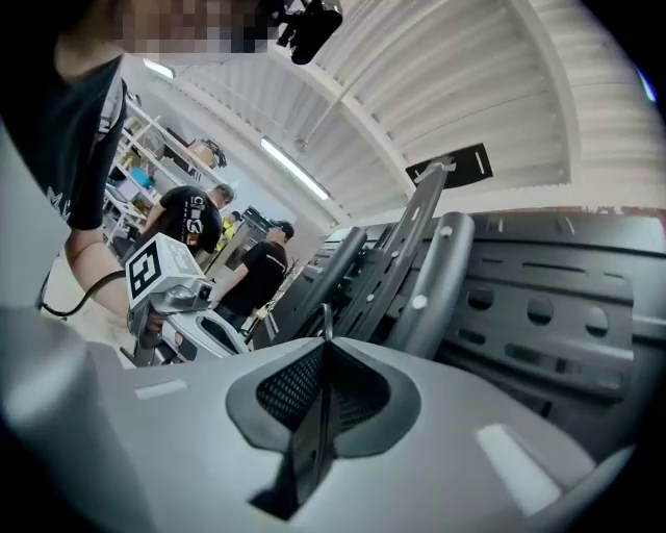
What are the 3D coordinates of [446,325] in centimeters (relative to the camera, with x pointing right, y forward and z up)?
(10.7, 12.3, -5.8)

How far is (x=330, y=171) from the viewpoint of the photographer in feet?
6.34

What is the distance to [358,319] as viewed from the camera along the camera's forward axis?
23.2 cm

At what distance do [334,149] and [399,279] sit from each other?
1912 mm

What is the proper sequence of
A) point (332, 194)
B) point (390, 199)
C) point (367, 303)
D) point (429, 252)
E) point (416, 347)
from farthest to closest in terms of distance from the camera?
point (332, 194) > point (390, 199) > point (367, 303) > point (429, 252) > point (416, 347)

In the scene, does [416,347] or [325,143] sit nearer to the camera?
[416,347]

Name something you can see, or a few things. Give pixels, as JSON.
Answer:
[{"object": "thin black cable", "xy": [327, 316]}]

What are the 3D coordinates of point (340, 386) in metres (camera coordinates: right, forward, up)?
(0.005, 0.089, -0.082)

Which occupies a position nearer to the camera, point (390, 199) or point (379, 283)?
point (379, 283)

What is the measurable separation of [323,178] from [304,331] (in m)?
2.32

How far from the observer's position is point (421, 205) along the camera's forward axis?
258 mm

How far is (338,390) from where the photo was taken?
0.297 feet

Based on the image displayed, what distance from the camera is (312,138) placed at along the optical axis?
61.29 inches

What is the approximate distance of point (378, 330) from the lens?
20.6cm

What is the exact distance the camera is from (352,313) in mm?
245

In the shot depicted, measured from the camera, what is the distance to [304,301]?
292 millimetres

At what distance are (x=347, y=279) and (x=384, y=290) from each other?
100mm

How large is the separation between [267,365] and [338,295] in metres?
0.24
